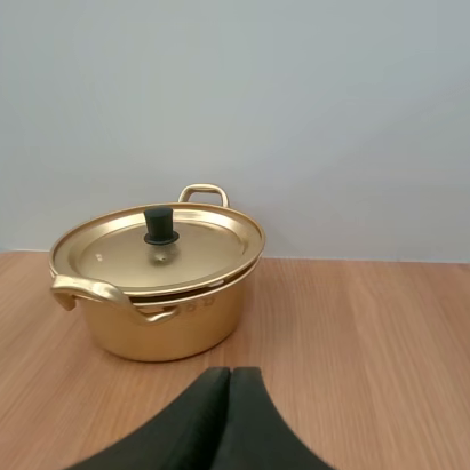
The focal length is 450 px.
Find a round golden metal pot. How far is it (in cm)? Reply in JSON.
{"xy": [165, 326], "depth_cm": 32.1}
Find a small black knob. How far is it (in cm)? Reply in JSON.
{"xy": [160, 226], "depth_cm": 34.6}
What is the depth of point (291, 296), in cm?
43.4
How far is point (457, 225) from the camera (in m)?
0.483
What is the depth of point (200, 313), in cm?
32.7
